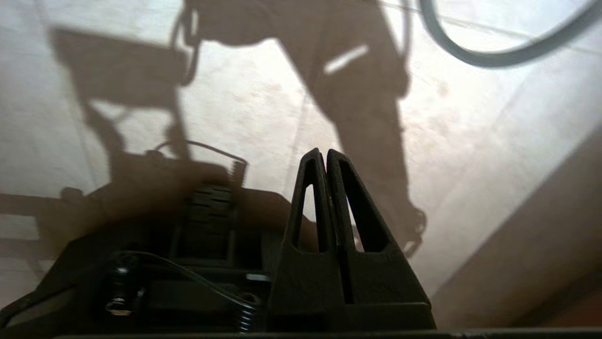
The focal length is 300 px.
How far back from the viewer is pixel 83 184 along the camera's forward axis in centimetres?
48.3

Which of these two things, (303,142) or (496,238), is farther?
(496,238)

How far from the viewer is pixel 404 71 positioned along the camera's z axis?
1.288ft

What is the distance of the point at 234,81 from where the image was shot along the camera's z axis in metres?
0.388

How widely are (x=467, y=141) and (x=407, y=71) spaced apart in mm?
170

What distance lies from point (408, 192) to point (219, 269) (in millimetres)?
348

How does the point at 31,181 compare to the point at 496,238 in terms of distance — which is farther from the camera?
the point at 496,238

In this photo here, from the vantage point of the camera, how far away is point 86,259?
44.4 cm

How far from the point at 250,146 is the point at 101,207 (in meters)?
0.292

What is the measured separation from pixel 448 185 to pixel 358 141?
0.667 ft

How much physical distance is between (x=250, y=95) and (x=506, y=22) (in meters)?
0.327

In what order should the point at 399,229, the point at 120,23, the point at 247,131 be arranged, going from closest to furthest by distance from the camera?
the point at 120,23 → the point at 247,131 → the point at 399,229

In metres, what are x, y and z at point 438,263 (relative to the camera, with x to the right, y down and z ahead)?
(0.323, 0.218, 0.704)

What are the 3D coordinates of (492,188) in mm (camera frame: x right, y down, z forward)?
(350, 31, 548)

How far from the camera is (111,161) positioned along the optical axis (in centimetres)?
45.7

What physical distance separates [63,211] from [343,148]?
1.608ft

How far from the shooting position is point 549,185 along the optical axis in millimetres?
554

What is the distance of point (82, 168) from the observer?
461 mm

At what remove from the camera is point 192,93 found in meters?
0.395

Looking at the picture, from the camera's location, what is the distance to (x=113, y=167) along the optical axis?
465 millimetres

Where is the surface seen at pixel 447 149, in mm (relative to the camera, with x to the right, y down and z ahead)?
(236, -34, 483)

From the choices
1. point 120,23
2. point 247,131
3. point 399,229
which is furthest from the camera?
point 399,229

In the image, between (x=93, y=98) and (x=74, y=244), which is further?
(x=74, y=244)
